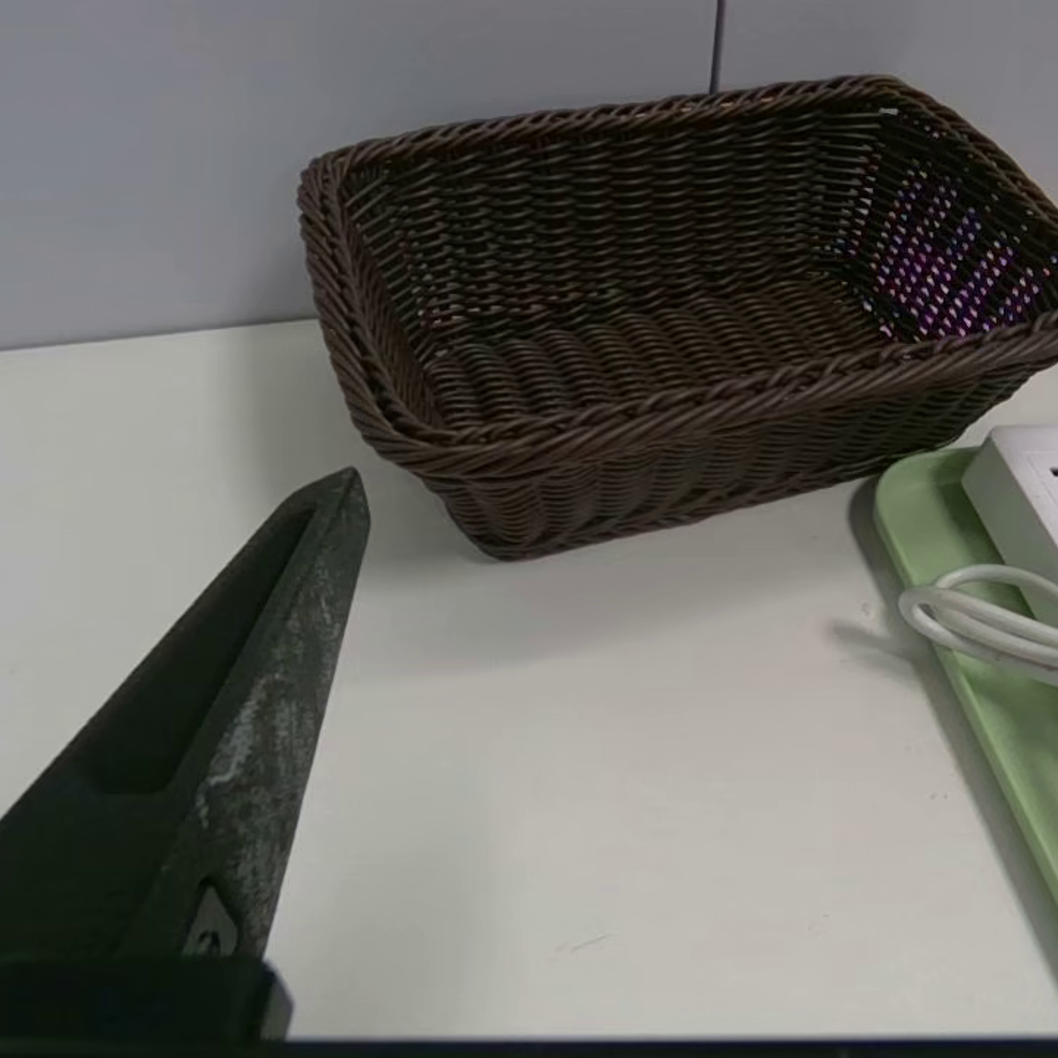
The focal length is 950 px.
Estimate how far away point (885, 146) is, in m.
0.461
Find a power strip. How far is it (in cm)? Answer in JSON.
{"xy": [1038, 460], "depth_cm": 38.6}
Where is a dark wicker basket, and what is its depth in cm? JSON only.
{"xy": [679, 303], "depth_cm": 49.0}
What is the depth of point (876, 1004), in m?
0.283
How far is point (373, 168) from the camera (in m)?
0.401
